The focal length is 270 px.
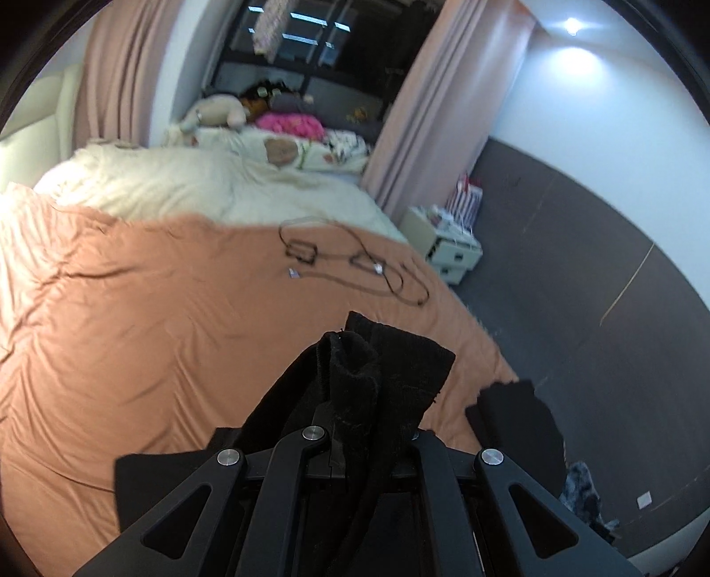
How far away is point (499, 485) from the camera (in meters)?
0.053

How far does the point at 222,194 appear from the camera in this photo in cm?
78.1

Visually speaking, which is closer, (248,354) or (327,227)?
(248,354)

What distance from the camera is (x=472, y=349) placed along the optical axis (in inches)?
27.63

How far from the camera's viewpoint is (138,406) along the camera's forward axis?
30.3 cm

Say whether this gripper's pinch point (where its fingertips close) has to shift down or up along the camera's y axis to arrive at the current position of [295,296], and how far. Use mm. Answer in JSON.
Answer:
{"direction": "up", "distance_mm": 59}

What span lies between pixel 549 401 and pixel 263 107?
7.781 ft

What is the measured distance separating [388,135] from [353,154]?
9.32 inches

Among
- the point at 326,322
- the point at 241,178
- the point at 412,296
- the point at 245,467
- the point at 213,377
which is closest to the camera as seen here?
the point at 245,467

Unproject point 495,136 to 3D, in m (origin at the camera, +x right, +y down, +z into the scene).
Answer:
(0.921, -1.137, 1.387)

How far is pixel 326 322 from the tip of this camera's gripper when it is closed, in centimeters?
45.7

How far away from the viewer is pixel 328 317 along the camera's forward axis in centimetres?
59.3

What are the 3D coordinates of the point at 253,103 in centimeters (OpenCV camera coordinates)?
(-63.0, -123.3, 122.6)

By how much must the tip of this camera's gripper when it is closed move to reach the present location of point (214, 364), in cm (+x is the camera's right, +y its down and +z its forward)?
(-24.8, 6.5, 29.2)

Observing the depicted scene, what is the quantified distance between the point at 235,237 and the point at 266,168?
571 millimetres

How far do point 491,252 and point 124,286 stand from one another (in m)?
1.765

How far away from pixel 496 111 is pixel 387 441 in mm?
1900

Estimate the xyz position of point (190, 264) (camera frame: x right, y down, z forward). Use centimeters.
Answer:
(-38.5, -9.9, 53.9)

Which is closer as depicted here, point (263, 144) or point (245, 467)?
point (245, 467)

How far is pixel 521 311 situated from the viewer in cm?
137.3

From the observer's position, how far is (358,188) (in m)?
1.360

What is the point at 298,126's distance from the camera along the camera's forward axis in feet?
4.112

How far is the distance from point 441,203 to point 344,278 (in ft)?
3.908

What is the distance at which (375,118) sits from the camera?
73.04 inches

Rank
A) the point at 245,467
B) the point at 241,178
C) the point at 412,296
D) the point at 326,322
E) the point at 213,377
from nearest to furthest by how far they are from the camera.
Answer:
the point at 245,467
the point at 213,377
the point at 326,322
the point at 412,296
the point at 241,178

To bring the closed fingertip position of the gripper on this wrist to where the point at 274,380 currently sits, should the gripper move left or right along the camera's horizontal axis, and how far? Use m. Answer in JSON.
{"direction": "left", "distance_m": 0.146}

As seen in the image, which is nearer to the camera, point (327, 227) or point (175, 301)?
point (175, 301)
